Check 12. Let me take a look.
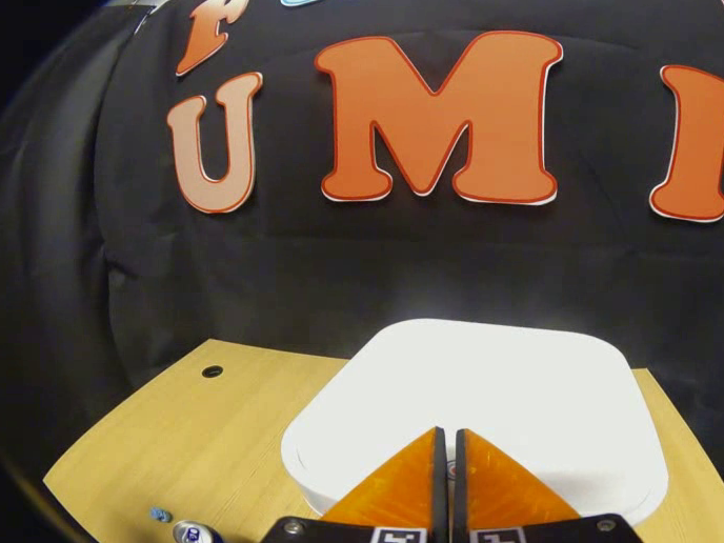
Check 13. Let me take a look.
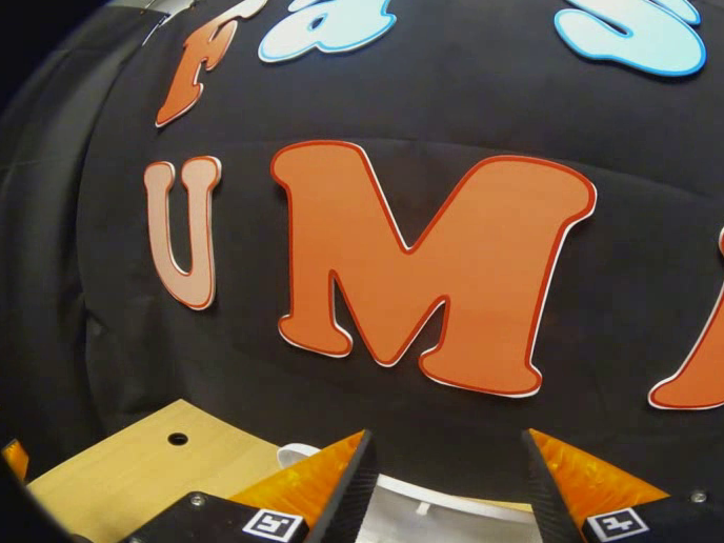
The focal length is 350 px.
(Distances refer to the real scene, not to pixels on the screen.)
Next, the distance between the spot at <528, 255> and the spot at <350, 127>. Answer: 9.2 inches
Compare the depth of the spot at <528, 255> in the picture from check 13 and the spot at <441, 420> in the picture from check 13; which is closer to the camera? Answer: The spot at <528, 255> in the picture from check 13
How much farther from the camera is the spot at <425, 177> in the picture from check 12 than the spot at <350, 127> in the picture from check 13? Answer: 4.9 inches
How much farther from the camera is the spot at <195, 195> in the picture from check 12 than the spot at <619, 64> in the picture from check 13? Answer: 18.1 inches
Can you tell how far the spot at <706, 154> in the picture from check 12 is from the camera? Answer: 9.6 inches
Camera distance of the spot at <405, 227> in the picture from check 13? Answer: 12.8 inches
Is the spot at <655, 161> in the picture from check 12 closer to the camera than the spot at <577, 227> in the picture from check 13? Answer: No
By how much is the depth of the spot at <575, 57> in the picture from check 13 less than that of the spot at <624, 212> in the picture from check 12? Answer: 5.3 inches
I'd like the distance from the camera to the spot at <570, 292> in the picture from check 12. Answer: 16.9 inches
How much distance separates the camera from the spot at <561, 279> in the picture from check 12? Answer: 16.8 inches
